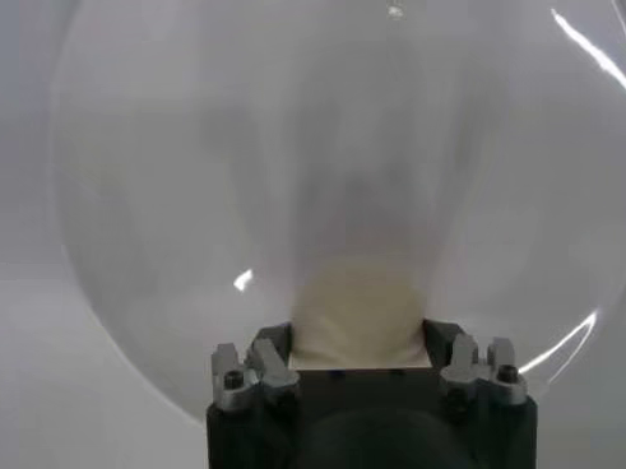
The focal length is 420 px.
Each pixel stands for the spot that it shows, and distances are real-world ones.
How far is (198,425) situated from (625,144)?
300mm

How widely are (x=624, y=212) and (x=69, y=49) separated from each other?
1.017 ft

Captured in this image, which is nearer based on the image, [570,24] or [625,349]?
[570,24]

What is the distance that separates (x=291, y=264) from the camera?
0.243 metres

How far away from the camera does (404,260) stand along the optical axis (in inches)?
9.61

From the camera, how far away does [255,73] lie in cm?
23.1

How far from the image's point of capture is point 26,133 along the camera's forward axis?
0.238 metres

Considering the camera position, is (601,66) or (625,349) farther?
(625,349)

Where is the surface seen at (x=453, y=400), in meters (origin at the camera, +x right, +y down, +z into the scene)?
(0.050, 0.059, 0.145)

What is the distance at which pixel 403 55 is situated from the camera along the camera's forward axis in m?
0.232

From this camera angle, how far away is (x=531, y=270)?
0.244 m

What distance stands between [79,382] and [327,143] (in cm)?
19.7

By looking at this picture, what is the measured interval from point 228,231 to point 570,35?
0.219 metres

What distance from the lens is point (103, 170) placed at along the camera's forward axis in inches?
8.66

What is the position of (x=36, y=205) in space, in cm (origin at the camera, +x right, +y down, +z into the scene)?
(-15.0, -1.6, 24.1)

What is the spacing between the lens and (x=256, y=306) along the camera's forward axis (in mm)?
243
